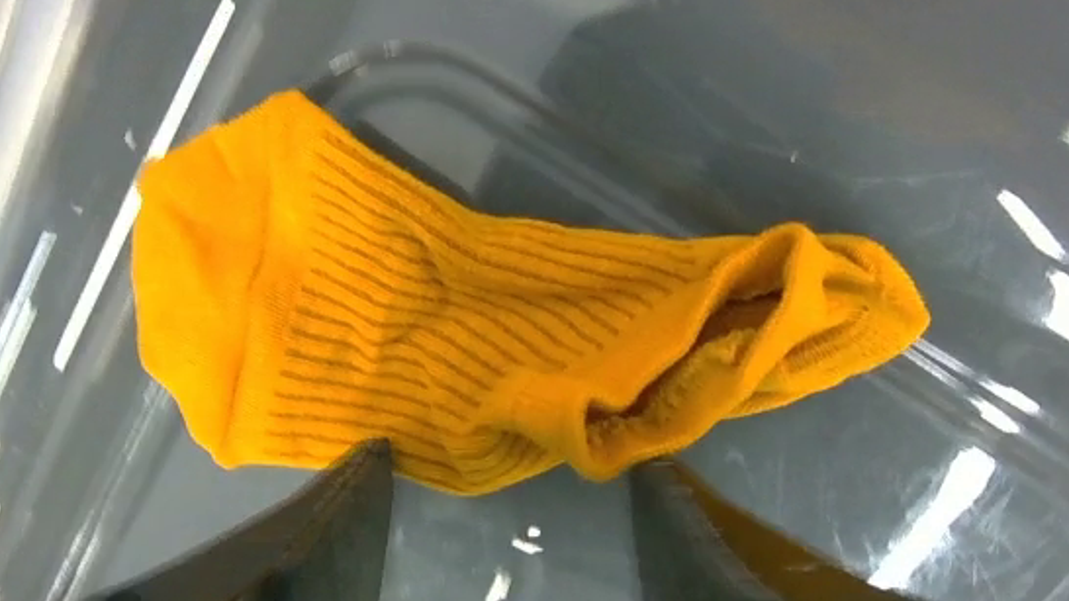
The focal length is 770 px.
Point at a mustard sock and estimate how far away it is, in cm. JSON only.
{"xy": [455, 349], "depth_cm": 13.9}
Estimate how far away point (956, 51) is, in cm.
12.3
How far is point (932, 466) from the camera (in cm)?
14.2
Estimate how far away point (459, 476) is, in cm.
14.6
